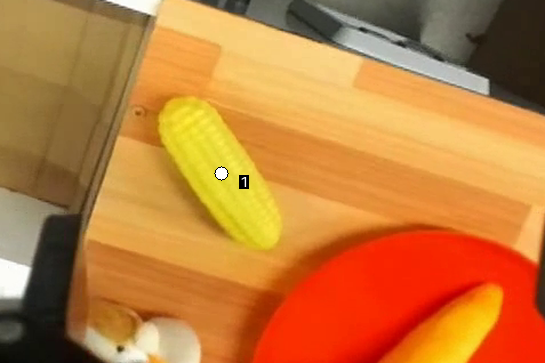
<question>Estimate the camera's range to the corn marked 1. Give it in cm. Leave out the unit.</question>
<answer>41.7</answer>
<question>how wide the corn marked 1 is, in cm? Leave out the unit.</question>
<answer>3.4</answer>
